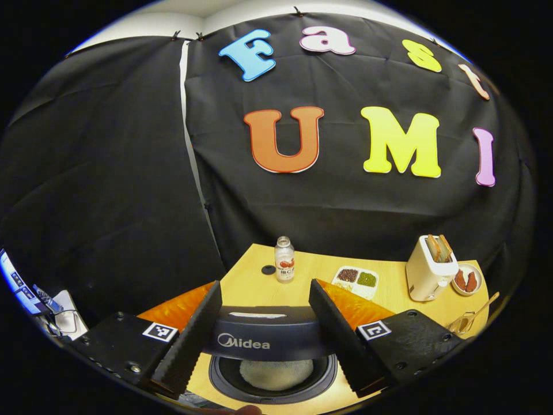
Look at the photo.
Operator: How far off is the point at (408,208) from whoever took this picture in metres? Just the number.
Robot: 0.606
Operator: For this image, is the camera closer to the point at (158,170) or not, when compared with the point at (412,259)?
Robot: No.
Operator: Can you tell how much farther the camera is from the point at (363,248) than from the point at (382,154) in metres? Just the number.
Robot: 0.145
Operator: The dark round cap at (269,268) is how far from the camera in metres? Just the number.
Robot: 0.614
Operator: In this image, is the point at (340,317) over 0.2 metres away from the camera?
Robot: No.
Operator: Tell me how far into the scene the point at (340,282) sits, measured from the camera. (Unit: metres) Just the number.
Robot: 0.519
